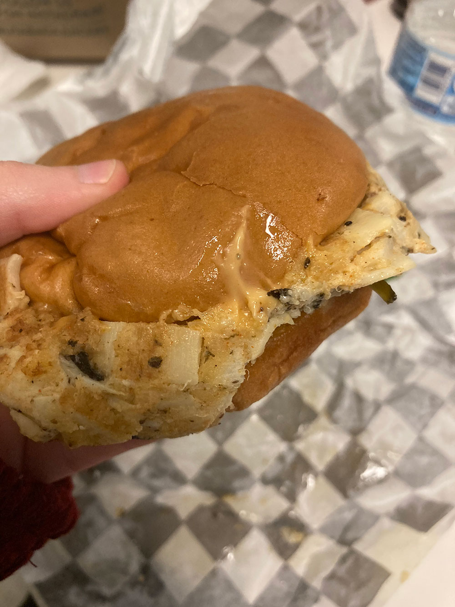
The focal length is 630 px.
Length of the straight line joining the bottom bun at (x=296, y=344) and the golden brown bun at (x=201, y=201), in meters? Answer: 0.059
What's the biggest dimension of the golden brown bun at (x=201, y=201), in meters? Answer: 0.104
